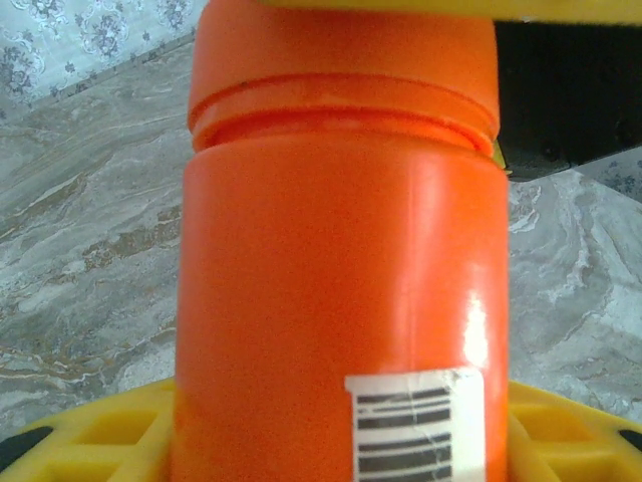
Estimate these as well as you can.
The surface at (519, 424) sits 6.3 centimeters from the camera.
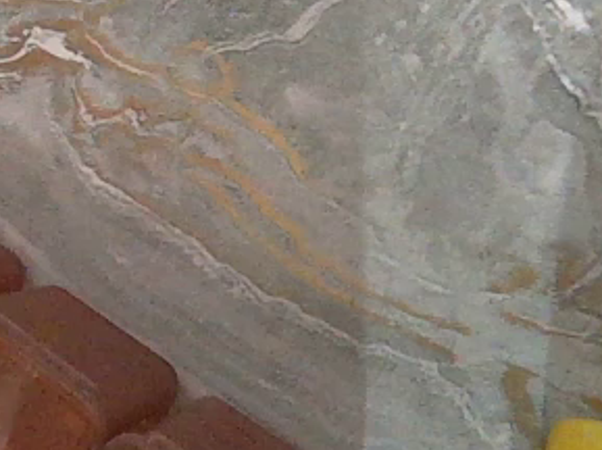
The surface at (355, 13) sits 10.2 centimeters from the camera.
